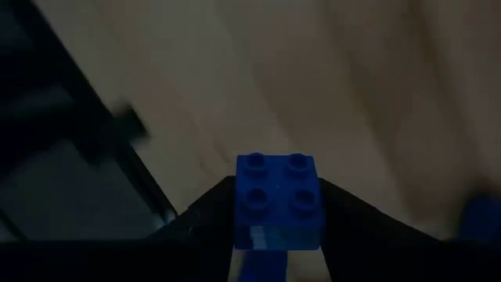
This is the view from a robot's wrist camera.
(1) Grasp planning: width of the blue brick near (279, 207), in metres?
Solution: Probably around 0.028 m.
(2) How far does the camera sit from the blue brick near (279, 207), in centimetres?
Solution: 8.2 cm from the camera.
